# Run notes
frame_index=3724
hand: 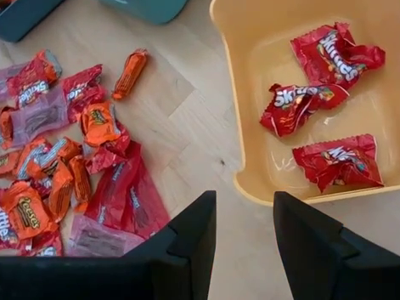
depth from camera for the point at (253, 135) ~257 millimetres
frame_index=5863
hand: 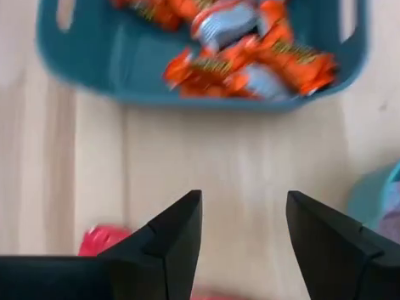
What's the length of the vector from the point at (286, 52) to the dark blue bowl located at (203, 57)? ~62 millimetres
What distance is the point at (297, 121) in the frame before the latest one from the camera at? ~236 millimetres
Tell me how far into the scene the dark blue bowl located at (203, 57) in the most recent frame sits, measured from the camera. ~208 millimetres
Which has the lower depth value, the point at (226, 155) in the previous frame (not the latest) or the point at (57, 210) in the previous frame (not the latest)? the point at (226, 155) in the previous frame (not the latest)
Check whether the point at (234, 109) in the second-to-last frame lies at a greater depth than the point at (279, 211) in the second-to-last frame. yes
